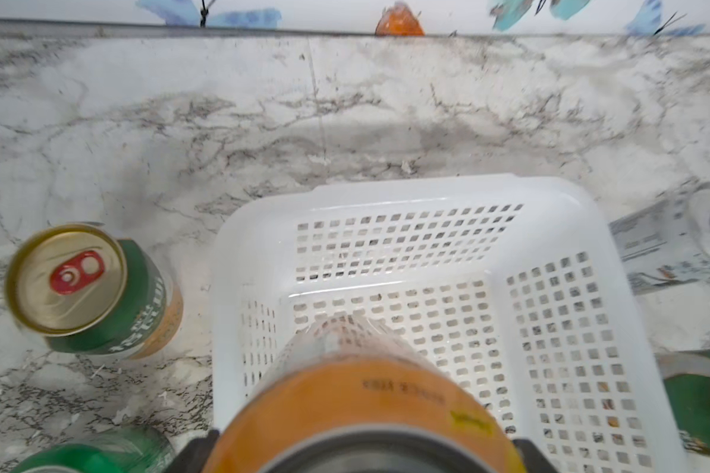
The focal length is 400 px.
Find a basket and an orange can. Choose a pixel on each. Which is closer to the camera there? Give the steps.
Basket: at (483, 260), depth ≈ 34.8 cm
Orange can: at (364, 468), depth ≈ 6.2 cm
Depths: 6.2 < 34.8
Closer: orange can
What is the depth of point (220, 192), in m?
0.341
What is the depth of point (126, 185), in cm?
32.7
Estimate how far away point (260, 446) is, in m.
0.064
